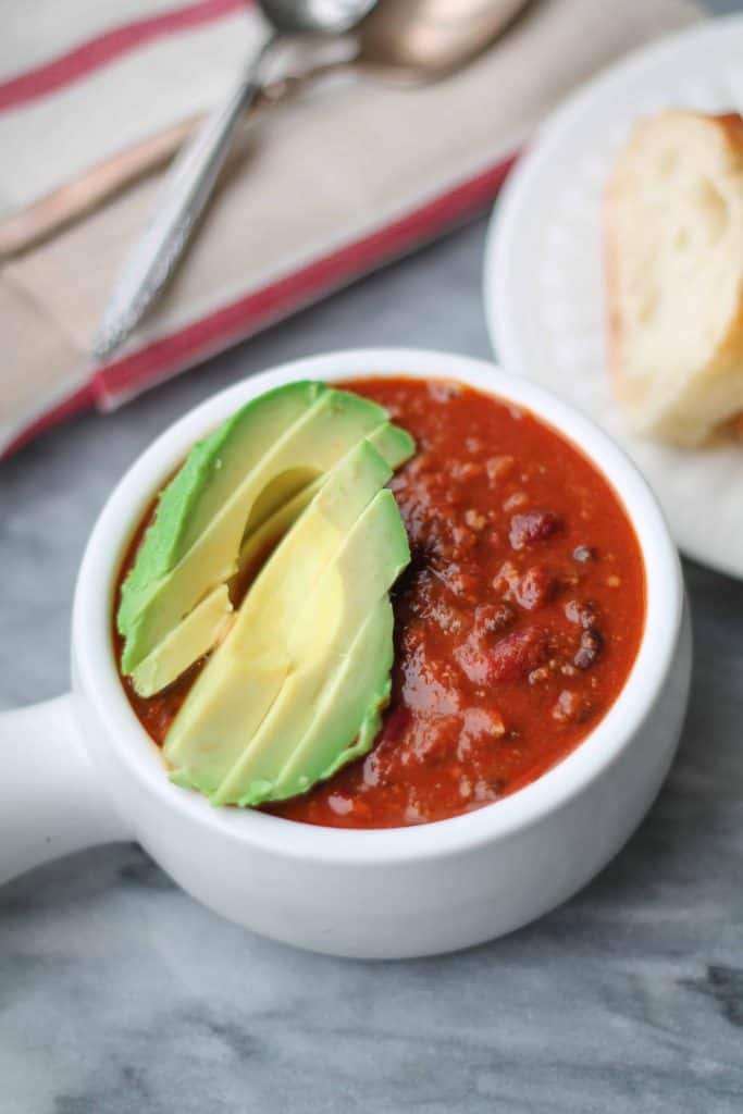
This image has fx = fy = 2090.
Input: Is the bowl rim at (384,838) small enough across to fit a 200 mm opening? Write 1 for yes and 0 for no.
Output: 1
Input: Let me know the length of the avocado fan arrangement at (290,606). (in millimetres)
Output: 81 mm
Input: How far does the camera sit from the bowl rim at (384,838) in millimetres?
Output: 379 mm
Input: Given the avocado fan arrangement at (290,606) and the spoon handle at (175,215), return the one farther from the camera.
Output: The spoon handle
